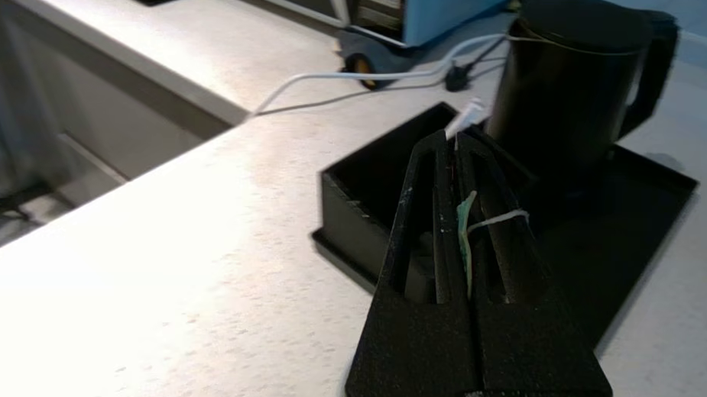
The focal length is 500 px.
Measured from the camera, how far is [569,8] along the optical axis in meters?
0.414

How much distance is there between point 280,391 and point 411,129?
9.42 inches

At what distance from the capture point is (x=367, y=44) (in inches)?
26.64

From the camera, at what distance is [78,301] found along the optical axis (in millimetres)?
417

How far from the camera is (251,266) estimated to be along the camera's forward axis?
440 mm

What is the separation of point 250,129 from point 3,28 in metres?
0.917

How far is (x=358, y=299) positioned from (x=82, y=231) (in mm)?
256

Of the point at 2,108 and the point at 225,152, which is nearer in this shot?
the point at 225,152

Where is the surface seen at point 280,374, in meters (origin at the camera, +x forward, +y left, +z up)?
(0.367, 0.051, -0.125)

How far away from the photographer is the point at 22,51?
116.9cm

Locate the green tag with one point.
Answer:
[462,227]

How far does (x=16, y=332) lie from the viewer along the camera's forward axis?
15.63 inches

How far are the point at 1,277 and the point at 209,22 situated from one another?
51.5cm

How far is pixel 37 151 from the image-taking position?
154.7 centimetres

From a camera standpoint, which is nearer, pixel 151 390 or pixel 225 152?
pixel 151 390

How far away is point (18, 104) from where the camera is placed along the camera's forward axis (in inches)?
56.08

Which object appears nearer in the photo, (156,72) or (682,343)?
(682,343)

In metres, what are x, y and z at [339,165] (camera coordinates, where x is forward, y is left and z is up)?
(0.397, 0.010, 0.026)
